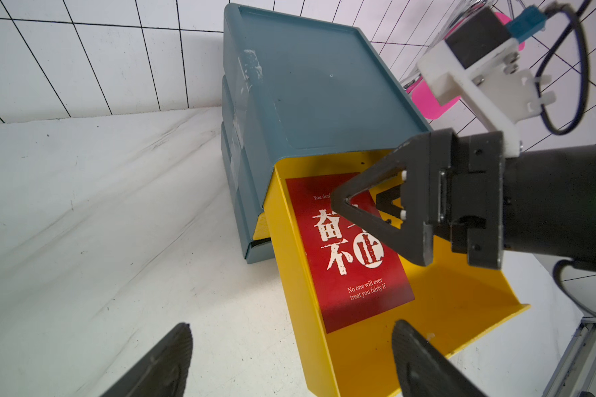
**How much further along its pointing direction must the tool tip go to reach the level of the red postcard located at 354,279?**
9.6 cm

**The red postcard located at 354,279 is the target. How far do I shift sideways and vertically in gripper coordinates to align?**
right by 6.5 cm, then down by 6.8 cm

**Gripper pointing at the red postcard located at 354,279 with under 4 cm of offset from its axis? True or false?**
false

